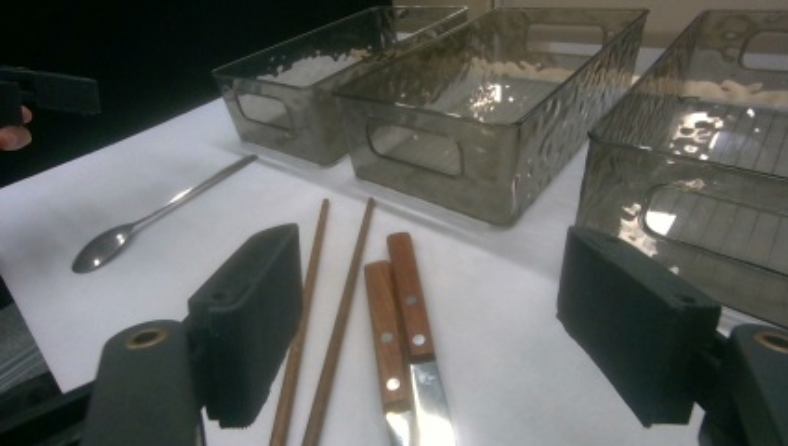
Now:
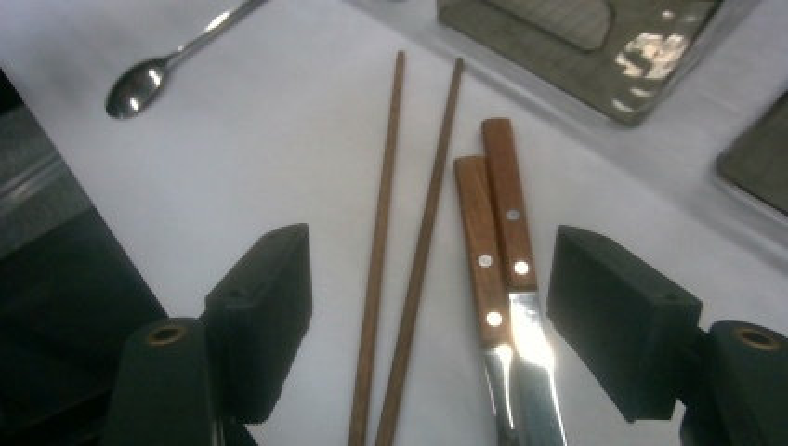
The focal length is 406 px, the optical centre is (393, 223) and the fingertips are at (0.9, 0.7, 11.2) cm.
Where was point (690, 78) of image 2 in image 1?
[547, 191]
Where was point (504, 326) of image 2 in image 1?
[403, 389]
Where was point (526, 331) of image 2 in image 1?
[426, 394]
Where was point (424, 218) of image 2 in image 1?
[338, 315]
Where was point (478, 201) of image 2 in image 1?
[381, 293]
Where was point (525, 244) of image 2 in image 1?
[422, 322]
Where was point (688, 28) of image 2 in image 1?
[508, 147]
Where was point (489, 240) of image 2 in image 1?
[391, 321]
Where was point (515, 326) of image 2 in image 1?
[416, 390]
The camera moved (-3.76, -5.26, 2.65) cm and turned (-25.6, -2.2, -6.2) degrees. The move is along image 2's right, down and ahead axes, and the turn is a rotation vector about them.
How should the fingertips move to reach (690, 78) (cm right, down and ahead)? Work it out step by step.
Same point in image 1: (547, 191)
Lens distortion: small
Corrected for the turn = (547, 191) rotated by (25.6, 2.2, 6.2) degrees = (603, 8)
Disparity in x = 603 - 690 = -87 px
Pixels from centre = 603 - 393 = 210 px
Depth = (focal length · move right - pixels from centre · move ahead) / disparity = (406 · (-3.76) - 210 · 2.65) / (-87) = (-1526.56 - 556.5) / (-87) = -2083.06 / (-87) = 23.9 cm
Right of the camera ≈ 17.7 cm
Down from the camera ≈ -8.6 cm
From the fingertips = (right, down, depth) - fingertips = (17.7, -8.6, 23.9) - (0.9, 0.7, 11.2) = (16.8, -9.3, 12.7) cm
Would the fingertips close on that exact spot? no
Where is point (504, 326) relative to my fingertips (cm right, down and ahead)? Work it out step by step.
Same point in image 1: (403, 389)
Lens distortion: small
Corrected for the turn = (403, 389) rotated by (25.6, 2.2, 6.2) degrees = (410, 200)
Disparity in y = 200 - 326 = -126 px
Pixels from centre = 200 - 223 = -23 px
Depth = (focal length · move down - pixels from centre · move ahead) / disparity = (406 · (-5.26) - (-23) · 2.65) / (-126) = (-2135.56 - (-60.95)) / (-126) = -2074.61 / (-126) = 16.5 cm
Right of the camera = (x - centre x) · depth / focal length = (504 - 393) · 16.5 / 406 = 4.5 cm
Down from the camera = (y - centre y) · depth / focal length = (326 - 223) · 16.5 / 406 = 4.2 cm
From the fingertips = (right, down, depth) - fingertips = (4.5, 4.2, 16.5) - (0.9, 0.7, 11.2) = (3.6, 3.5, 5.3) cm
Would the fingertips close on that exact spot? no
